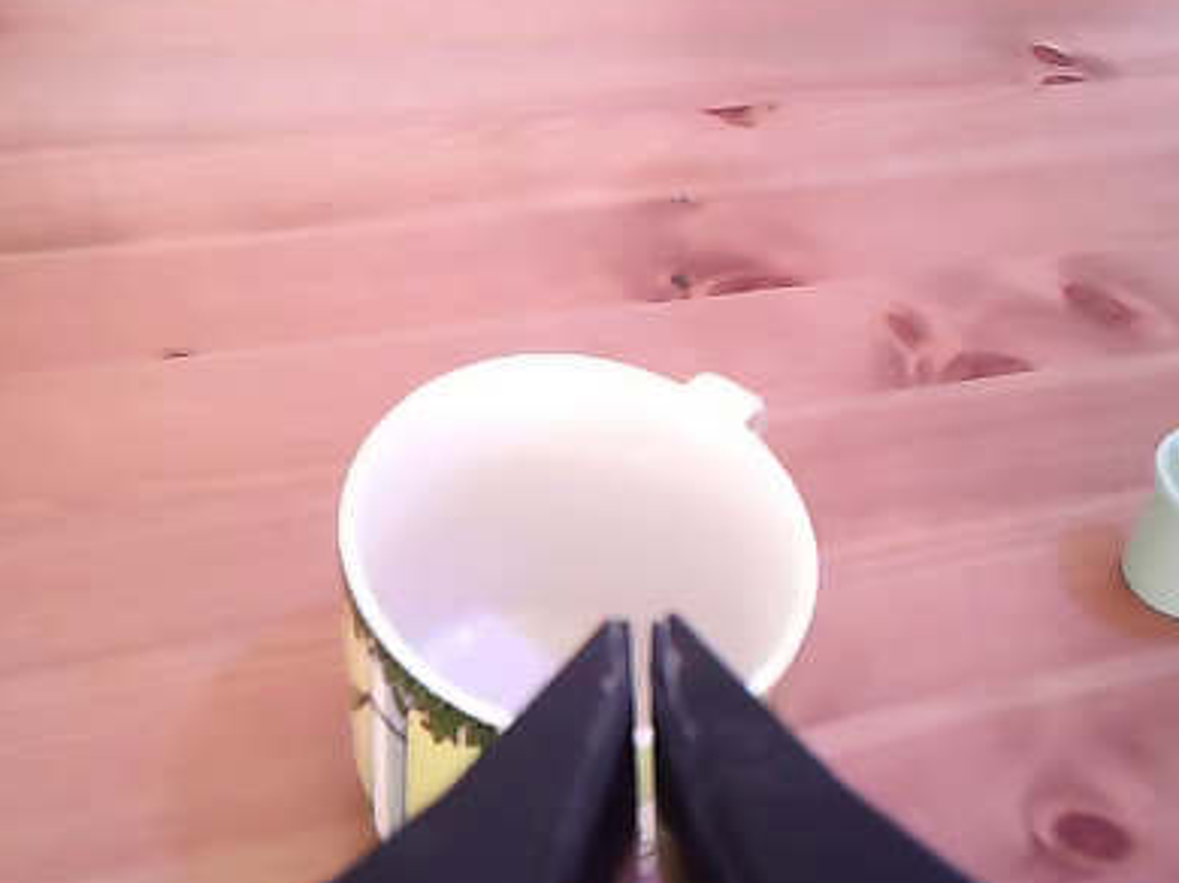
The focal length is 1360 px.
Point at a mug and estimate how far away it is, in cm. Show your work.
Location: (545, 497)
Endpoints: (347, 630), (780, 468)
Apparent size = √((780 - 347)² + (630 - 468)²) = 462 px
Physical size ≈ 8.4 cm
Distance = focal length · physical size / apparent size = 1360 · 8.4 / 462 = 24.7 cm
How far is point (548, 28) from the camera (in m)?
0.497
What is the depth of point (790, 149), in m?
0.465
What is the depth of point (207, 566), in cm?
31.2
